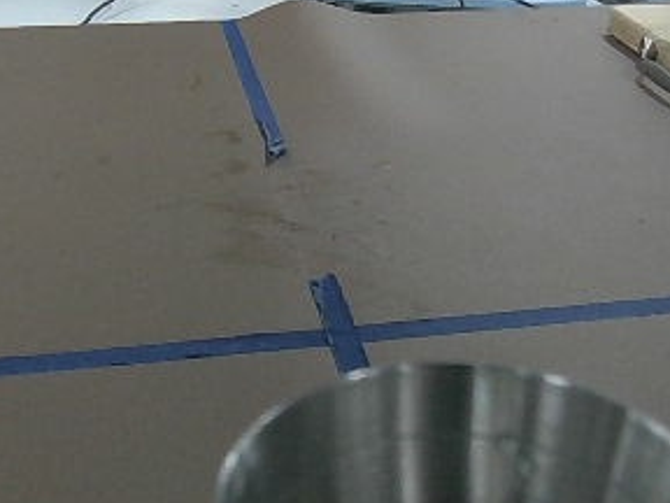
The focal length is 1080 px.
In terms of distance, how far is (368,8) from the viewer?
1.104 metres

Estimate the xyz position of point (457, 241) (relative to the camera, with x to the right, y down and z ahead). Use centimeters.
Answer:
(4.7, -0.4, 42.0)

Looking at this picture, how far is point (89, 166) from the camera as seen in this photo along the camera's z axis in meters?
0.485

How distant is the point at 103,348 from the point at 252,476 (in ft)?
0.793

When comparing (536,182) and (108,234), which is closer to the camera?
(108,234)

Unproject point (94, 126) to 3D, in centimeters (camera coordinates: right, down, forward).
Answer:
(-11.8, -6.1, 53.1)

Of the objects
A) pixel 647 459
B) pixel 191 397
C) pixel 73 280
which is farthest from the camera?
pixel 73 280

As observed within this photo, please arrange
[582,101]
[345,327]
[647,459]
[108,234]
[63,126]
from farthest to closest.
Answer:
[582,101] > [63,126] > [108,234] > [345,327] > [647,459]

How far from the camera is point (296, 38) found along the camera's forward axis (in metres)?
0.665

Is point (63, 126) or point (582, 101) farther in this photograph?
point (582, 101)

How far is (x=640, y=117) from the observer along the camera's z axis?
0.545 m

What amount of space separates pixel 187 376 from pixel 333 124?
0.753 feet

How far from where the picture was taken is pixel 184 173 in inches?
18.80

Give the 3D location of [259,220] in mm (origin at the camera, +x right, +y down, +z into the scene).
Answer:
(-30, -13, 436)

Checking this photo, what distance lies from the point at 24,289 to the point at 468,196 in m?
0.186

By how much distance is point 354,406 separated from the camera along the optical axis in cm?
12.5

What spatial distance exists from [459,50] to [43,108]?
0.249 metres

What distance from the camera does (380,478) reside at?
12.9 centimetres

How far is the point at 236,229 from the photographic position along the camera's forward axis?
0.427 m

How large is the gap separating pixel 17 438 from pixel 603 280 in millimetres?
208

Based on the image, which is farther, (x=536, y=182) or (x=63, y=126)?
(x=63, y=126)

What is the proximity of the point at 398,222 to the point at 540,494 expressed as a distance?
31.2 cm

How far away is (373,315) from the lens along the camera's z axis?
36.9 cm
